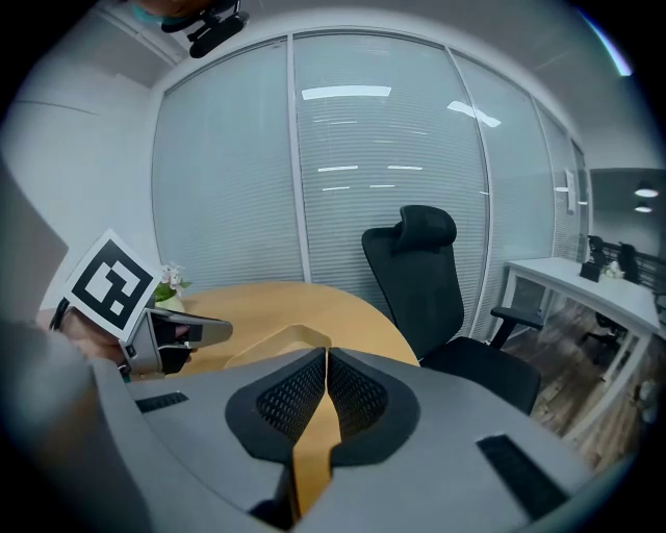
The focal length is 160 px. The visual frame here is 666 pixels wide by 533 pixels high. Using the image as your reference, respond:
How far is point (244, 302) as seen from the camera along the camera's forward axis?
20.79 inches

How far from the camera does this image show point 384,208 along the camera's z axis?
0.700 m

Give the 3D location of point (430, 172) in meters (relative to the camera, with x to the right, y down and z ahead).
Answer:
(0.496, -0.490, 0.636)

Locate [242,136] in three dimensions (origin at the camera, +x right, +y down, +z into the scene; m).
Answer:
(-0.452, -0.685, 0.602)

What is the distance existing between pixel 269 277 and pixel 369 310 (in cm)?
58.2

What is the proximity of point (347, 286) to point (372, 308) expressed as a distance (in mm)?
369

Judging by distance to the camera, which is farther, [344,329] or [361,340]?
[344,329]

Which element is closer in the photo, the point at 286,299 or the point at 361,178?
the point at 286,299

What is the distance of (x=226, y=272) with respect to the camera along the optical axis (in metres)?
0.802

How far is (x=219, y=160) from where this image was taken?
2.080 feet

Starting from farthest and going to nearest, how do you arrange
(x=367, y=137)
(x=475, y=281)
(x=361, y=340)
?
1. (x=475, y=281)
2. (x=367, y=137)
3. (x=361, y=340)

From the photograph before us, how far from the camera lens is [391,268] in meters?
0.553

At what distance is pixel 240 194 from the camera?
0.688m

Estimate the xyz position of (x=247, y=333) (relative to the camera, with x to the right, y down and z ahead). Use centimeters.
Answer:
(-21.1, 16.0, 35.5)

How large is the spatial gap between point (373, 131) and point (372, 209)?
39.0 cm

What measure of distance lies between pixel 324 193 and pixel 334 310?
1.754ft

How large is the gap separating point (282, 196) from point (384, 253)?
534 millimetres

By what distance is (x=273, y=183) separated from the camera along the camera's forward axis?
2.217ft

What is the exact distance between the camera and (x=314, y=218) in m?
0.721

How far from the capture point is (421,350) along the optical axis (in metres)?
0.539

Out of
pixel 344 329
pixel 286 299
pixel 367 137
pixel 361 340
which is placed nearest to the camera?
pixel 361 340

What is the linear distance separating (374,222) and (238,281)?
78.8 cm

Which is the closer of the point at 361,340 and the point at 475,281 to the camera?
the point at 361,340
